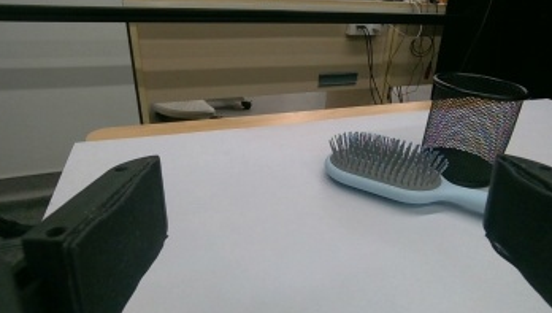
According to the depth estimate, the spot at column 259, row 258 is 25.0 cm from the camera.
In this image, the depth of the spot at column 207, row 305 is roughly 21.2 cm.
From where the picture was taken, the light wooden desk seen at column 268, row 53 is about 148.9 cm away.
